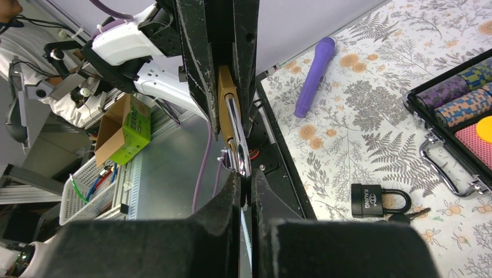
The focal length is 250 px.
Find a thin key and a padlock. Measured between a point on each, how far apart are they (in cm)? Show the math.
Thin key: at (411, 216), depth ≈ 38.9 cm
Padlock: at (366, 193), depth ≈ 41.7 cm
Offset across the image ≈ 6.5 cm
Depth offset = 41.7 - 38.9 = 2.8 cm
Total distance = sqrt(offset across the image^2 + depth offset^2) = sqrt(6.5^2 + 2.8^2) = 7.1 cm
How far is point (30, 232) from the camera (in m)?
2.107
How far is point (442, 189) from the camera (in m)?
0.388
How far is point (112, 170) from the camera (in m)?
1.109
